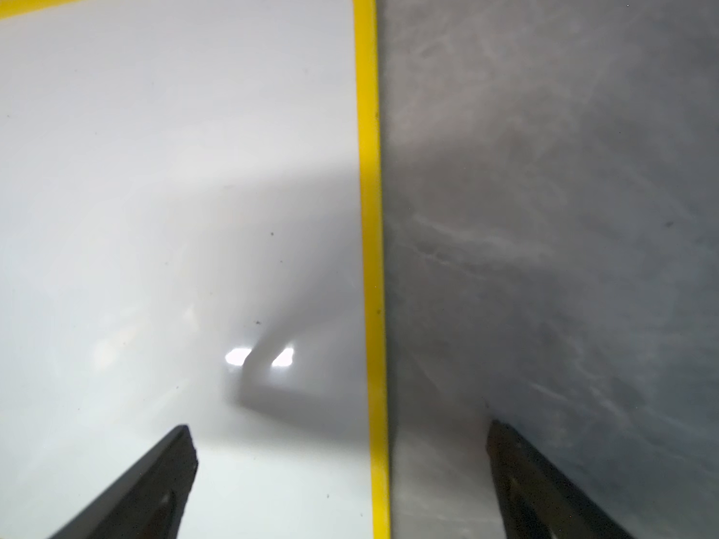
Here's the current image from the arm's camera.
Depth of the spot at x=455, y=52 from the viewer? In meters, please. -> 0.083 meters
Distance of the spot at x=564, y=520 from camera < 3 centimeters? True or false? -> false
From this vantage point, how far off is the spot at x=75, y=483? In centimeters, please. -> 14.1 centimeters
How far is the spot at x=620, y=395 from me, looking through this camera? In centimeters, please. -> 9.4 centimeters
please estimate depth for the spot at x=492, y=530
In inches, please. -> 4.3 inches
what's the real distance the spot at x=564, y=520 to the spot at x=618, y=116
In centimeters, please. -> 8.4 centimeters
